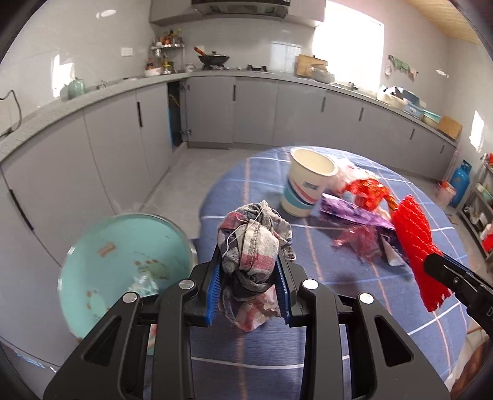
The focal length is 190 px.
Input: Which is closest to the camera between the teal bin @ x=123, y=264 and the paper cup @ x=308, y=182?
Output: the paper cup
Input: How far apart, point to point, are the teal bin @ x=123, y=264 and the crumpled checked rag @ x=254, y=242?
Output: ~33.6 cm
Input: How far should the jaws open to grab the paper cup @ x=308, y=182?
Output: ~5.6 cm
